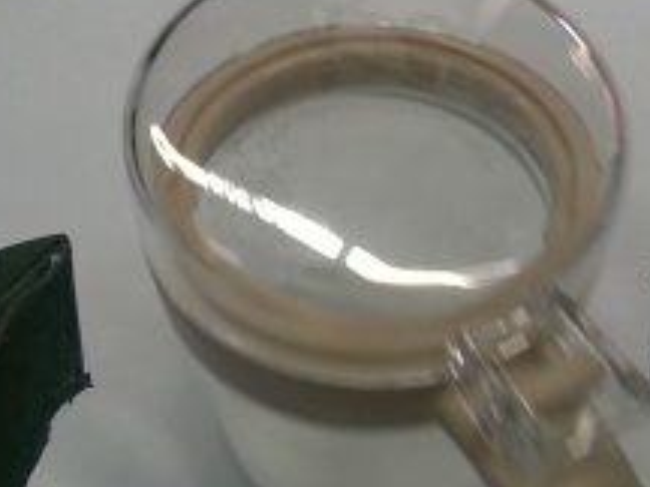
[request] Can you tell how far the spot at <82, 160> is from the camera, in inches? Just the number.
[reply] 9.6
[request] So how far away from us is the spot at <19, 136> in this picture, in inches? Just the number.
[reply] 10.0
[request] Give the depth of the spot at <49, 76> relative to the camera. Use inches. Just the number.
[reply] 10.8
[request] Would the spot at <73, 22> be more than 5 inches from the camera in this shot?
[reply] Yes
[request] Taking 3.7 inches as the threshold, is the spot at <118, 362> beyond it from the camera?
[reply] Yes
